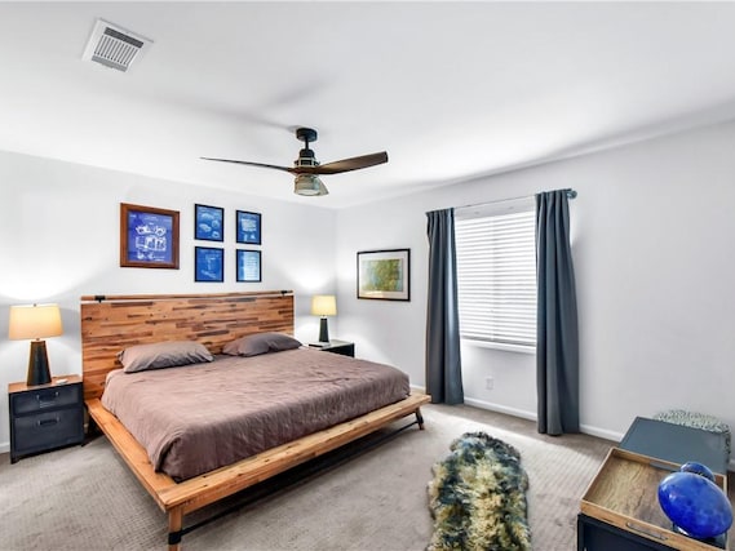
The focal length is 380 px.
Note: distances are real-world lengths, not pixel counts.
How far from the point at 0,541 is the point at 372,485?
2.13 metres

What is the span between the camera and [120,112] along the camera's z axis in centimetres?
251

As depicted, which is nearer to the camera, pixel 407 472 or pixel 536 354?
pixel 407 472

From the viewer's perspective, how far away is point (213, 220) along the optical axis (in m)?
4.49

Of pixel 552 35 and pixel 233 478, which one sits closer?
pixel 552 35

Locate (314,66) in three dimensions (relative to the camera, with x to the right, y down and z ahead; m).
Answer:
(-0.28, -1.11, 1.99)

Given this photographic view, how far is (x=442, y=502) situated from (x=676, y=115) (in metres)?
3.06

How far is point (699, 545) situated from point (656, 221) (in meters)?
2.63

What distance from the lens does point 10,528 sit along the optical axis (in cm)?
213

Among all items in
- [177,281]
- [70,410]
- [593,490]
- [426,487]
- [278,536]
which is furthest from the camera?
[177,281]

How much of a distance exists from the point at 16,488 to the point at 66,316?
146cm

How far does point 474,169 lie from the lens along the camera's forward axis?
12.8 ft

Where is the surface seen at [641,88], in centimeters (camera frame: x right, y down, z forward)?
(165, -113, 230)

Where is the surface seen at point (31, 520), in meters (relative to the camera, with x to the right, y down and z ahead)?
(-1.99, 1.45, 2.20)

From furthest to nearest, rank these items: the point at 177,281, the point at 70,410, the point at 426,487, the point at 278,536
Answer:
the point at 177,281 > the point at 70,410 > the point at 426,487 > the point at 278,536

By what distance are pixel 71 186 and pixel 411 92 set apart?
10.9 feet

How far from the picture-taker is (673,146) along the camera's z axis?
9.88ft

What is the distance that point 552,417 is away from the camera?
3.44m

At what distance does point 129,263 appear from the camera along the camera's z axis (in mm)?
3834

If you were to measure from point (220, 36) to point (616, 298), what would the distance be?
137 inches

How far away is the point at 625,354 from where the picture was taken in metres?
3.24

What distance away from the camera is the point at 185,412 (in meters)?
2.34
